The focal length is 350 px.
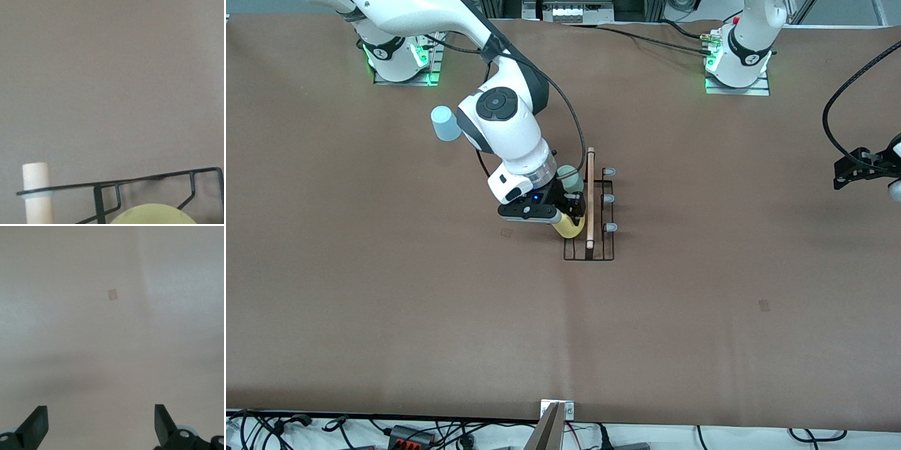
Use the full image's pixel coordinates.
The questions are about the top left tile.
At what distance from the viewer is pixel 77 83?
15.77 inches

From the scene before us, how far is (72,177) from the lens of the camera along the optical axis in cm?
38.7

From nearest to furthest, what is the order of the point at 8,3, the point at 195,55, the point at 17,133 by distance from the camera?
the point at 195,55 < the point at 17,133 < the point at 8,3

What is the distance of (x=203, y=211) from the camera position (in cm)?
31.2

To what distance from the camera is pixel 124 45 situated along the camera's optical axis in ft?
1.240

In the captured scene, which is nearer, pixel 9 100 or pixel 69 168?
pixel 69 168

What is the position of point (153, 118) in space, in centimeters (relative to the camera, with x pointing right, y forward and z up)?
(4.2, 35.0, -0.6)

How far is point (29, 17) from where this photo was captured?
0.446 m

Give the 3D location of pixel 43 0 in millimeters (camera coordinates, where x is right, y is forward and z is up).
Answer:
(-77, 439, 129)

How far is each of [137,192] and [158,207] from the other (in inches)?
6.47

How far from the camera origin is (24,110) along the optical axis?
0.431 m

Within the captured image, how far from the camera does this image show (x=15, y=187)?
1.392 feet

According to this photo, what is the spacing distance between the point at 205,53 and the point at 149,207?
0.638ft

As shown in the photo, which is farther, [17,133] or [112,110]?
[17,133]

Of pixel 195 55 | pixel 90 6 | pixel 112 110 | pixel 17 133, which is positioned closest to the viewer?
pixel 195 55

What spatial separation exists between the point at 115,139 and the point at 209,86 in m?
0.111

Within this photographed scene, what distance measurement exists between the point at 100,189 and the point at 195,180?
101mm

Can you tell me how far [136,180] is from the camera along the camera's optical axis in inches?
13.53

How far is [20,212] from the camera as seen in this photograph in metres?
0.415

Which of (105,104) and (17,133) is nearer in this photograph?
(105,104)

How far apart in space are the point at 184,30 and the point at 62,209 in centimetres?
22.7

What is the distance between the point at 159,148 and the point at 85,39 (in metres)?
0.149

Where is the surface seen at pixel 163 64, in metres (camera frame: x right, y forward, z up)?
(0.052, 0.353, 0.047)
